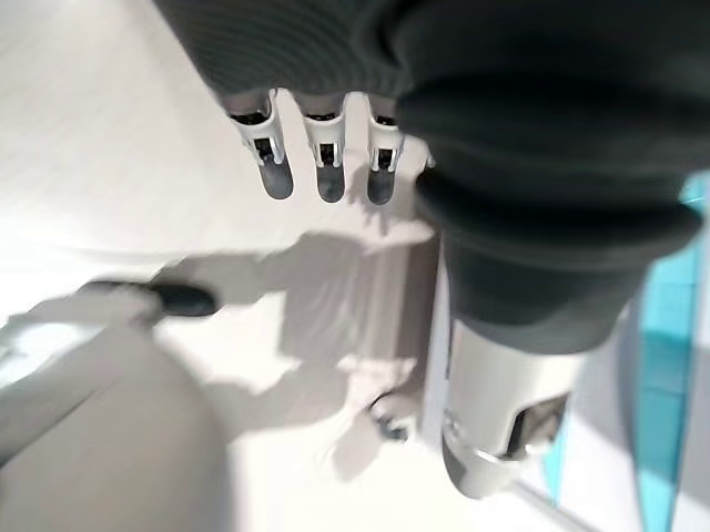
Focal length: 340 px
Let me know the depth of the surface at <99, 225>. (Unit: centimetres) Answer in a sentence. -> Its depth is about 57.1 centimetres.
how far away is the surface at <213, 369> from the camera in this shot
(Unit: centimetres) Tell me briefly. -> Looks like 66.5 centimetres.
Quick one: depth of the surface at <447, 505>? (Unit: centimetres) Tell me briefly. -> Looks like 92.5 centimetres.
